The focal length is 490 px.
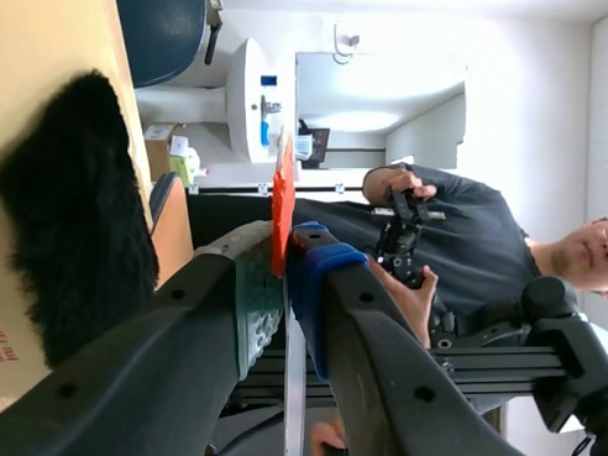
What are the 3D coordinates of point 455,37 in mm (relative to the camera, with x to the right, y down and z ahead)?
(784, -987, 2455)

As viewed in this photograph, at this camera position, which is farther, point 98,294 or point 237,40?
point 237,40

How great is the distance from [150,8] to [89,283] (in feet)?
1.438

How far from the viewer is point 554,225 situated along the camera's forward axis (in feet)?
8.245

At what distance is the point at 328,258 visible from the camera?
100 millimetres

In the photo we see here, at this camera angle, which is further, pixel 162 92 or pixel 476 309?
pixel 162 92

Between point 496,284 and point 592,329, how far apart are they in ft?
0.742

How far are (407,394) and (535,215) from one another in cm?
274.0

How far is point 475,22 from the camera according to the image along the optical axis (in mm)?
2445

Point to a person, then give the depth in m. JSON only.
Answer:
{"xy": [462, 242], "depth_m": 1.024}

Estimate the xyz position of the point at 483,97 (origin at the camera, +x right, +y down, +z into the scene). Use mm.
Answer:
(941, -686, 2477)

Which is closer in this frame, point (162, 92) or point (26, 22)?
point (26, 22)

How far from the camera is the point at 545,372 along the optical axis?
78.1 cm

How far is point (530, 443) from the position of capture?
2.503m

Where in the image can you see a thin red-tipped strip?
(282, 200)

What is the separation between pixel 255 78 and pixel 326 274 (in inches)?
91.74

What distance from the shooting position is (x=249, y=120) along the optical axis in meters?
2.245

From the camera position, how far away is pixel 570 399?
2.440 feet

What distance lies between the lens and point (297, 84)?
2.611 meters
